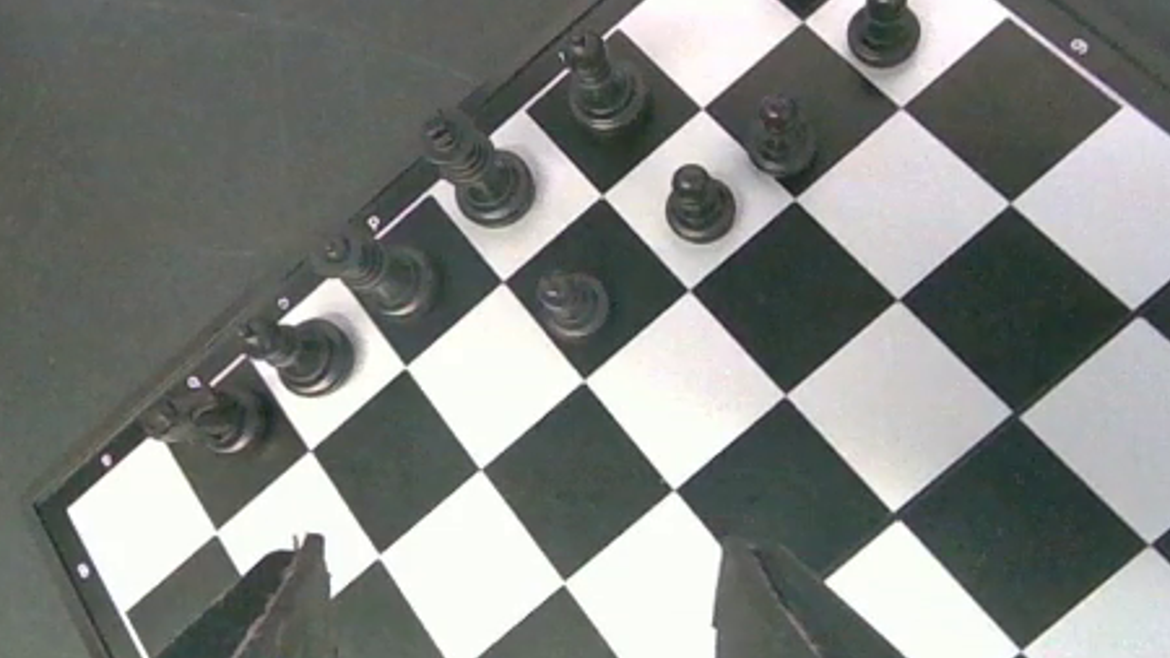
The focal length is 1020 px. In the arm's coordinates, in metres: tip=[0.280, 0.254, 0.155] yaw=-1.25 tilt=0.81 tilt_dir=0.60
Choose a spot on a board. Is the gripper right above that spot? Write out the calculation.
Board: at (999, 362)
Spot straight below the gripper: (691, 594)
Gap right in the image ≈ 0.064 m
Gap up in the image ≈ 0.045 m
Image right, in the arm's axes = (cos(yaw), sin(yaw)) = (cos(-1.25), sin(-1.25)) = (0.315, -0.949)
Image up, in the arm's axes = (-sin(yaw), cos(yaw)) = (0.949, 0.315)
Move = gap right × image right + gap up × image up = 0.064 × (0.315, -0.949) + 0.045 × (0.949, 0.315) = (0.063, -0.047) m
Target = tip + move = (0.280, 0.254) + (0.063, -0.047) = (0.343, 0.207) m
Distance to move = √(0.063² + (-0.047)²) = 0.079 m
Lined up (within 0.02 m)? 0.079 ≥ 0.02, so no
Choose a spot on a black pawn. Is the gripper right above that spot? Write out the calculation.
Black pawn: at (490, 180)
Spot straight below the gripper: (691, 594)
Gap right in the image ≈ -0.039 m
Gap up in the image ≈ 0.090 m
Image right, in the arm's axes = (cos(yaw), sin(yaw)) = (cos(-1.25), sin(-1.25)) = (0.315, -0.949)
Image up, in the arm's axes = (-sin(yaw), cos(yaw)) = (0.949, 0.315)
Move = gap right × image right + gap up × image up = -0.039 × (0.315, -0.949) + 0.090 × (0.949, 0.315) = (0.073, 0.065) m
Target = tip + move = (0.280, 0.254) + (0.073, 0.065) = (0.353, 0.319) m
Distance to move = √(0.073² + 0.065²) = 0.098 m
Lined up (within 0.02 m)? 0.098 ≥ 0.02, so no
